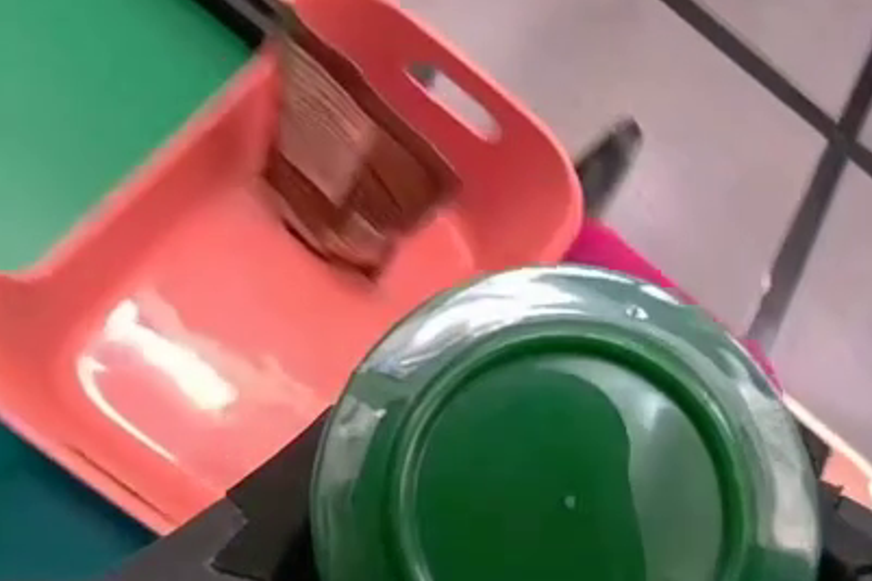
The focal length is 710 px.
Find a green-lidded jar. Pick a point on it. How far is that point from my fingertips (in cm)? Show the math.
Where the fingertips would meet: pixel (511, 438), depth ≈ 10.9 cm
Green-lidded jar: pixel (568, 538), depth ≈ 6.4 cm
Ahead = object depth - fingertip depth = 6.4 - 10.9 = -4.5 cm
Right of the fingertips ≈ 0.1 cm
Down from the fingertips ≈ 0.1 cm
Distance = √(ahead² + right² + down²) = √((-4.5)² + 0.1² + 0.1²) = 4.5 cm
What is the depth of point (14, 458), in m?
0.280
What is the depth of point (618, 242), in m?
0.311
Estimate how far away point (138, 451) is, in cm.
27.9
